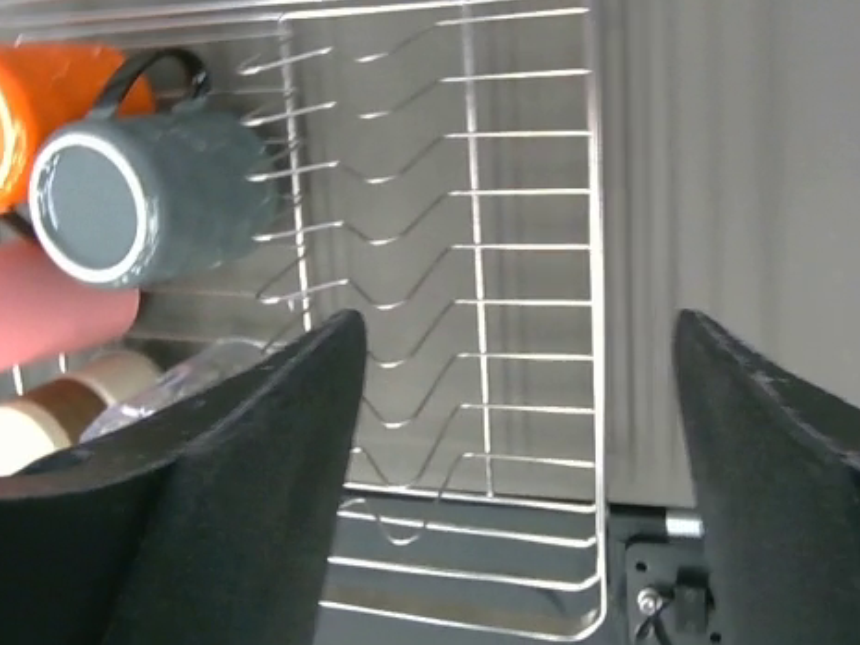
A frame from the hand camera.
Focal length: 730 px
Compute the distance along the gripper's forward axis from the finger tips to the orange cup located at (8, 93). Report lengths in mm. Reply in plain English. Ignoring sideways offset, the orange cup located at (8, 93) is ahead of the fingertips along the approach axis by 194 millimeters.
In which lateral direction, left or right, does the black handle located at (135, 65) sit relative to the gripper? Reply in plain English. Compared with the jaws, the black handle located at (135, 65) is off to the left.
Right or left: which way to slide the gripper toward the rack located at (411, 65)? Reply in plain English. To grasp the rack located at (411, 65), the jaws have to slide left.
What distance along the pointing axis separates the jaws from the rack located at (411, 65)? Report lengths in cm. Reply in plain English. Along the tool axis, the rack located at (411, 65) sits beyond the tool tip by 25.3 centimeters.
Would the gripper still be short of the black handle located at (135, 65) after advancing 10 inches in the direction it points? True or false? False.
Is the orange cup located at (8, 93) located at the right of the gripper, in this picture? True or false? False.
